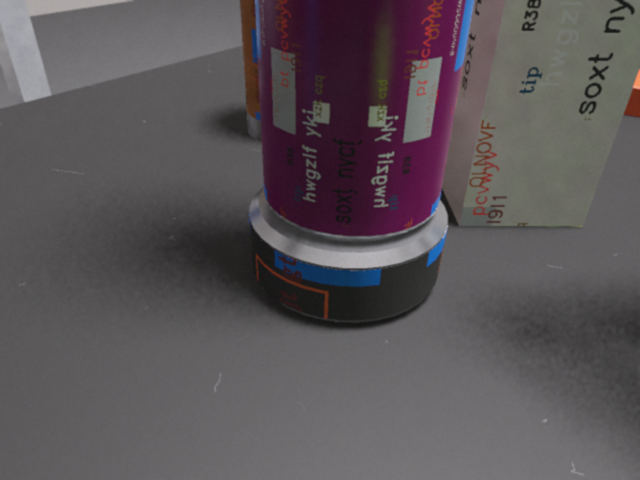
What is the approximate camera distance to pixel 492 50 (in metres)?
0.225

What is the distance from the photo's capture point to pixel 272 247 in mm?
202

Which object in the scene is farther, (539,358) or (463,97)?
(463,97)

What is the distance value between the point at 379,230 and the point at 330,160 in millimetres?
33

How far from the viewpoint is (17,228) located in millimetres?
264

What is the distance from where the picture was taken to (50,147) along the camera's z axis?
34.3cm

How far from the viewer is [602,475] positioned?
0.159 meters

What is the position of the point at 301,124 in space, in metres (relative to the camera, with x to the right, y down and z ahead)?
(-0.006, -0.038, 0.174)

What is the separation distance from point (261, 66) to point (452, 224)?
140mm

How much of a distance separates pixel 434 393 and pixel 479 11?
0.173 meters

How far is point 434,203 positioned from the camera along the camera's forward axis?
0.667 ft

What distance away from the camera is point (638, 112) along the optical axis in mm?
407

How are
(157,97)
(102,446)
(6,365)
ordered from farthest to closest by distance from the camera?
1. (157,97)
2. (6,365)
3. (102,446)

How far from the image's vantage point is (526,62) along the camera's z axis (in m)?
0.225

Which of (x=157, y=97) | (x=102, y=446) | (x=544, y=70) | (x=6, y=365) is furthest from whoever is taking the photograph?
(x=157, y=97)

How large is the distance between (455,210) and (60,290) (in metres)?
0.196

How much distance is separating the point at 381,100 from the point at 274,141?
0.044m

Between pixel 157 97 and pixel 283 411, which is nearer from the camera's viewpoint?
pixel 283 411

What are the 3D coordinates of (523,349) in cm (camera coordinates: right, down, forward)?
(7.9, 4.2, 20.2)

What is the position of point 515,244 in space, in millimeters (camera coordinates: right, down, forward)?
(98, 2, 261)

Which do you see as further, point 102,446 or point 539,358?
point 539,358

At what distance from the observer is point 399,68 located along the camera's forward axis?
159 mm

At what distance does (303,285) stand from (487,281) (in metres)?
0.089
